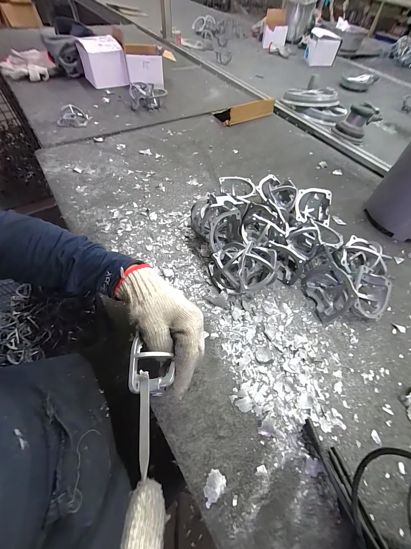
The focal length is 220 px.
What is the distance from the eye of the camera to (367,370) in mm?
347

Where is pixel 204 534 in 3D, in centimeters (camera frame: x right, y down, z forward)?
(-0.4, 89.0, 76.6)

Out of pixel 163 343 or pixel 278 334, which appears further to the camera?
pixel 278 334

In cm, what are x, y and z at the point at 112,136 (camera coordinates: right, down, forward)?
(-28.6, -42.3, 68.5)

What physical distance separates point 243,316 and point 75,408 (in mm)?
312

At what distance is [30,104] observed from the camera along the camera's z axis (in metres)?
0.747

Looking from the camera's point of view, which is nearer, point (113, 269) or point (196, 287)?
point (113, 269)

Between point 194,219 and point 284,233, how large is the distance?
170mm

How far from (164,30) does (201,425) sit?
79.88 inches

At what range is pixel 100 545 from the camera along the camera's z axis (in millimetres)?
322

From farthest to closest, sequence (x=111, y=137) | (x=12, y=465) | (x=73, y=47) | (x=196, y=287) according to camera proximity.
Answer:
1. (x=73, y=47)
2. (x=111, y=137)
3. (x=196, y=287)
4. (x=12, y=465)

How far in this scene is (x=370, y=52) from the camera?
152.9 cm

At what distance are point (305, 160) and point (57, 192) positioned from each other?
69.4 cm

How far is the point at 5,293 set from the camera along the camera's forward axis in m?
0.976

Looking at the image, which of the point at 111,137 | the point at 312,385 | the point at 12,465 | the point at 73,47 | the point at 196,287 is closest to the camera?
the point at 12,465

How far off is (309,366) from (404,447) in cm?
14.3

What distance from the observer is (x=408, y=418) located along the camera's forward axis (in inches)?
12.34

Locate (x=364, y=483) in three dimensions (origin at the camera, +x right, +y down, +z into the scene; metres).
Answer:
(0.193, 0.254, 0.272)

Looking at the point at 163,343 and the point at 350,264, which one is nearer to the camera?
the point at 163,343

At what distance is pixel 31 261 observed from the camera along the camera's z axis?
0.921 feet

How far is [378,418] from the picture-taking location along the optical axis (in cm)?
31.1

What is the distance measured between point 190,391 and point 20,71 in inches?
50.19

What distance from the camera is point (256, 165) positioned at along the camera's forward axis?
66.7 centimetres
